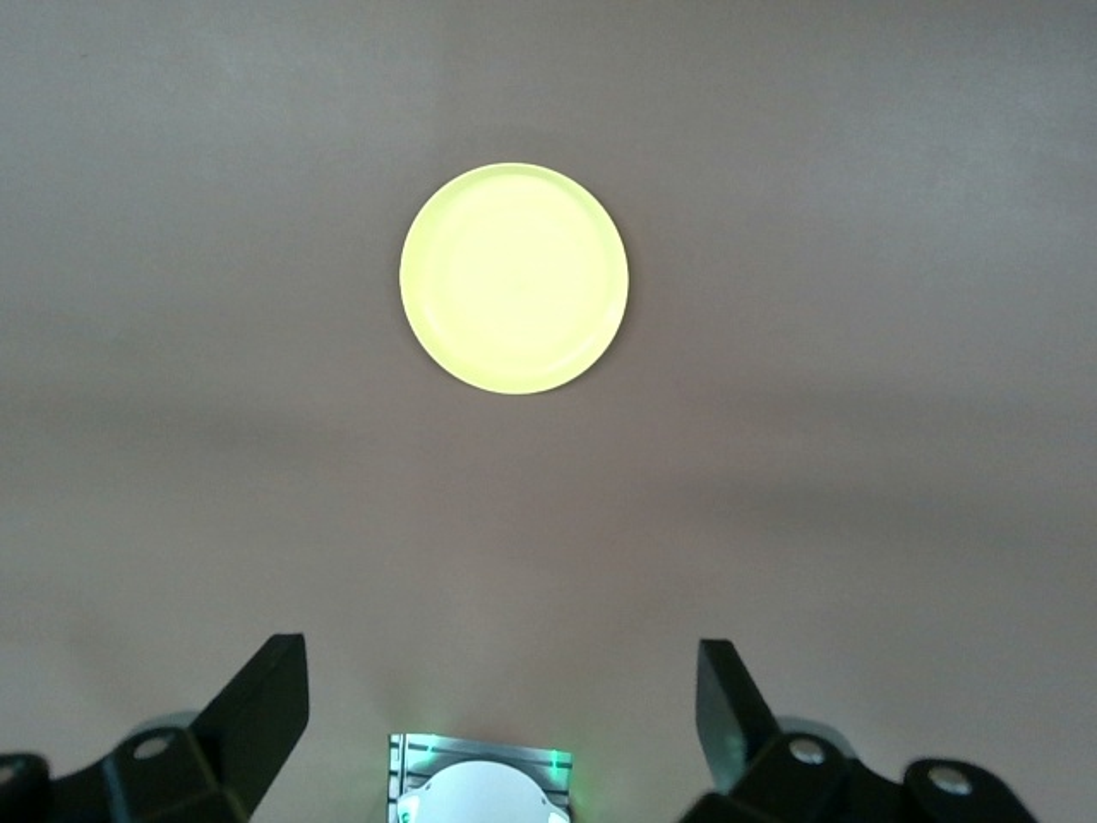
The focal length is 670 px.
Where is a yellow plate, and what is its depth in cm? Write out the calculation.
Location: (511, 264)
Edge pixels: (513, 163), (513, 393)
Span in the image = 393 − 163 = 230 px
Actual span ≈ 18.5 cm
Distance from the camera = focal length × actual span / span in the image = 670 × 18.5 / 230 = 53.9 cm
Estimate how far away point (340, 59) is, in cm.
50.6
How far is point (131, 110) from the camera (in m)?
0.522
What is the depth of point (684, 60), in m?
0.498
